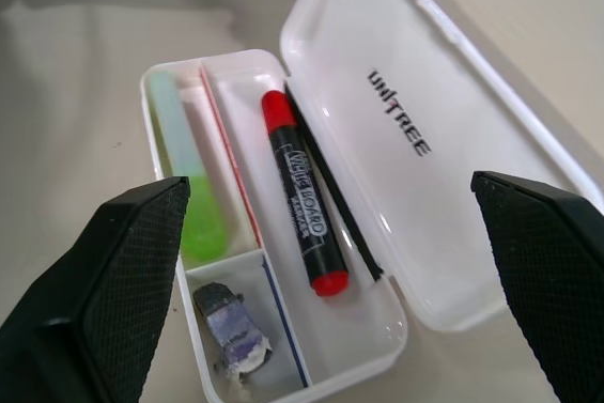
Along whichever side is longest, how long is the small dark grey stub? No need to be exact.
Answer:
Maybe 4 centimetres.
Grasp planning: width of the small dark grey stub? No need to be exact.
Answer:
My estimate is 2 centimetres.
